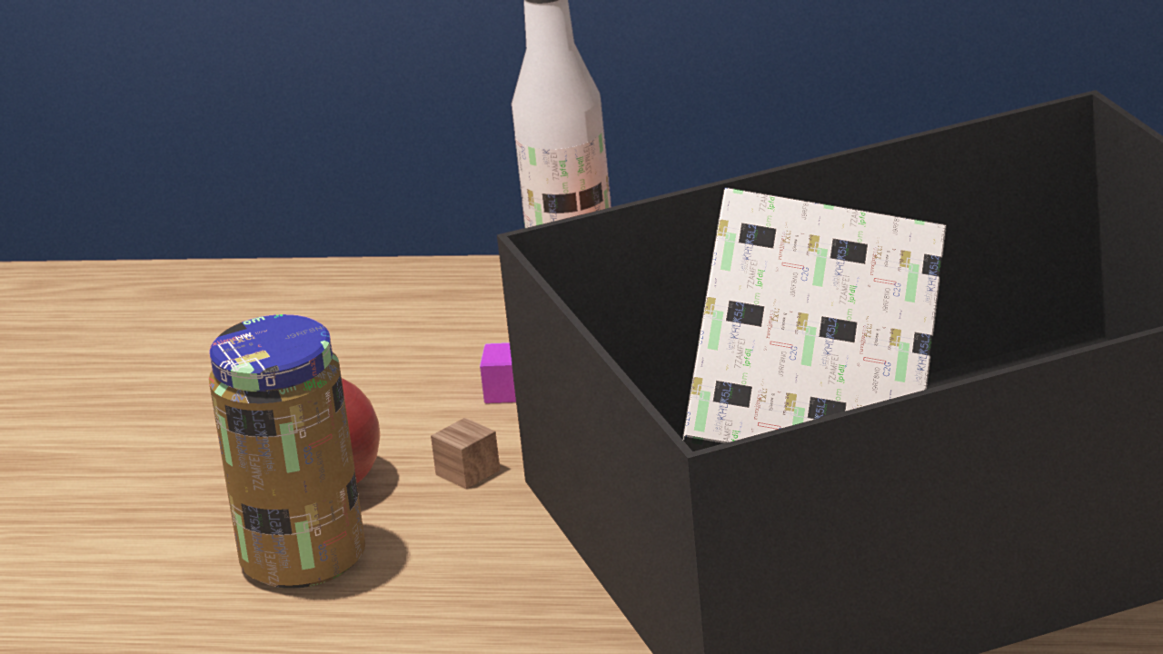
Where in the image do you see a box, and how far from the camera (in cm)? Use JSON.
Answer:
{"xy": [810, 315], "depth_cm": 168.3}

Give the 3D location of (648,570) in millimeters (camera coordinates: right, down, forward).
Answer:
(37, 134, 1655)

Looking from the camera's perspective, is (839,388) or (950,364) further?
(950,364)

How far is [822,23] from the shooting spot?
2.281 metres

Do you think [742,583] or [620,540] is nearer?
[742,583]

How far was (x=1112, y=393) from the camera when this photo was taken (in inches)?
63.63

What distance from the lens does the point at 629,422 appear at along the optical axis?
162.1 centimetres

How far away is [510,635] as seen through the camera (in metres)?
1.716

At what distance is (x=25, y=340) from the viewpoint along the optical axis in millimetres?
2104

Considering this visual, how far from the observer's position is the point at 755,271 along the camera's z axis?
1.696 m

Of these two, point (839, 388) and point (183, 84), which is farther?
point (183, 84)

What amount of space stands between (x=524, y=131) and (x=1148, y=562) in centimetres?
56.7

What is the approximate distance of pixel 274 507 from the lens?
1.750 meters

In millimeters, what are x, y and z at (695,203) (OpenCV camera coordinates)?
(69, -74, 1824)

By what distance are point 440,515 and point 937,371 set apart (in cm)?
34.0

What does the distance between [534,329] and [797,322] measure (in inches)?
6.59

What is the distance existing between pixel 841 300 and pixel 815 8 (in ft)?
2.064

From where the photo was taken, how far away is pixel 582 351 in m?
1.674
